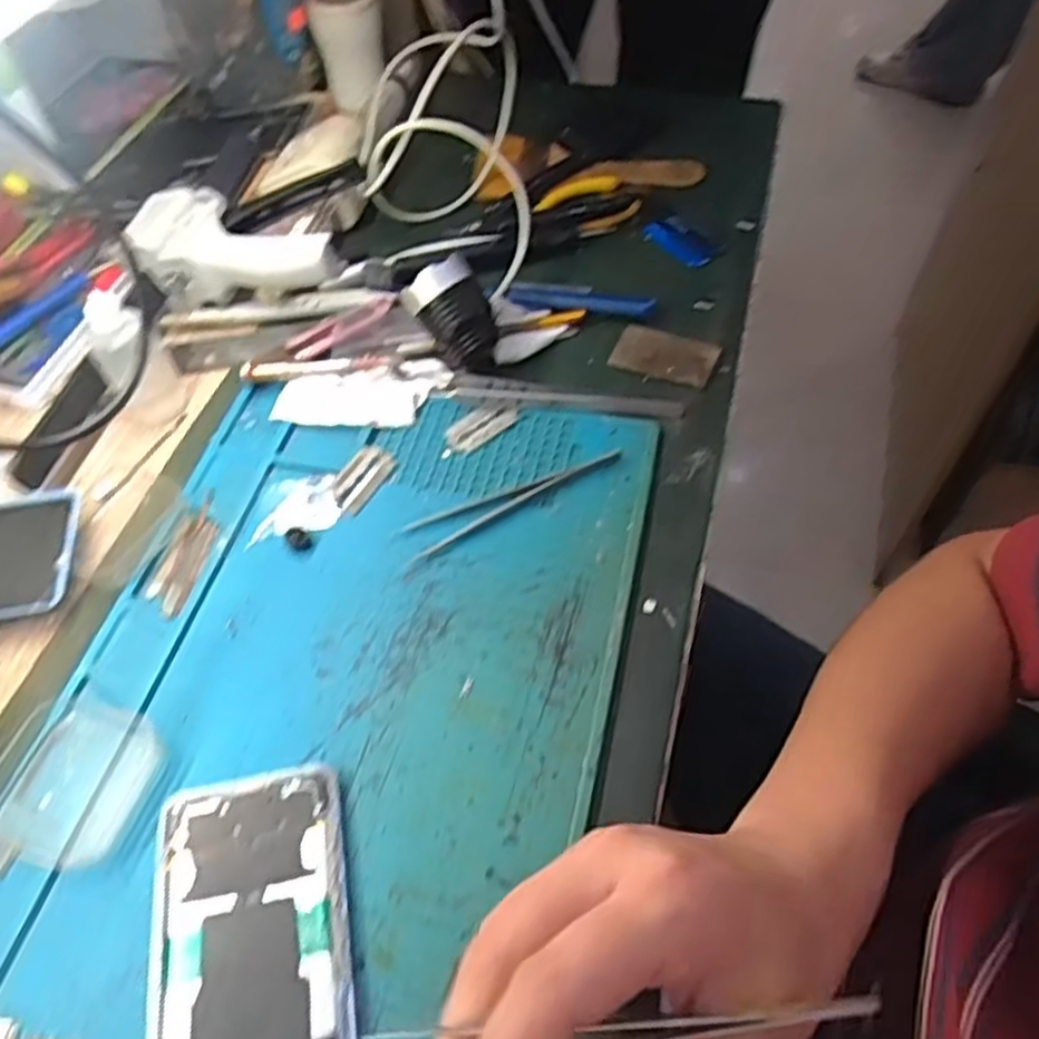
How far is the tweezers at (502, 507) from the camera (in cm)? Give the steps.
Edge pixels: (411, 561), (619, 450)
Real size parallel to the image plane ≈ 12.5 cm
Size in pixels = sqrt((619 - 411)^2 + (561 - 450)^2) = 236 px
Focal length ≈ 820 px
Distance from the camera = focal length * real size / size in pixels = 820 * 12.5 / 236 = 43.4 cm
